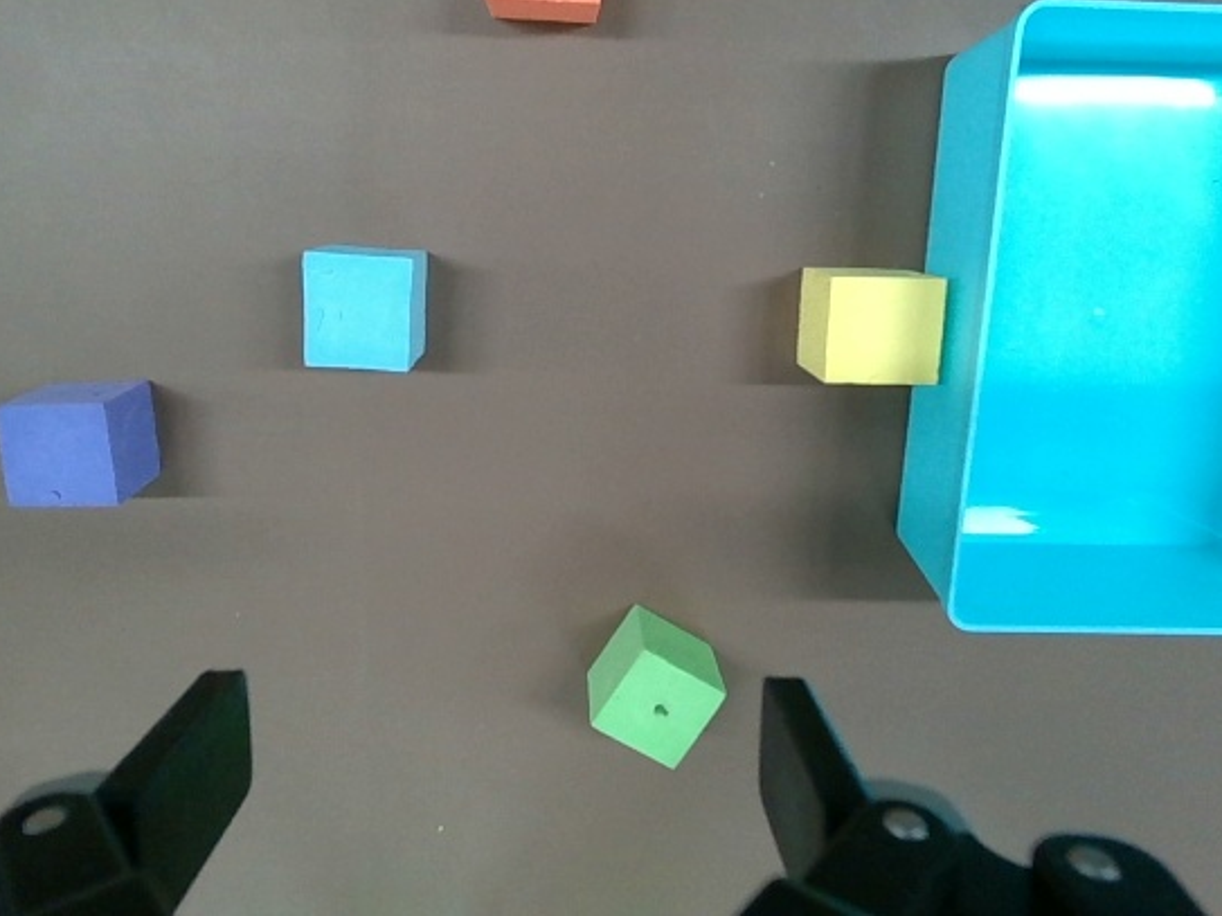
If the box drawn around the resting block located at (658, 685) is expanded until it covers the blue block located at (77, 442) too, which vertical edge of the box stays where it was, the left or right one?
right
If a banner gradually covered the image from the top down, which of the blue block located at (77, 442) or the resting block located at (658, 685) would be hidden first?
the blue block
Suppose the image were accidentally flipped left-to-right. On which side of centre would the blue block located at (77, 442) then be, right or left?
right
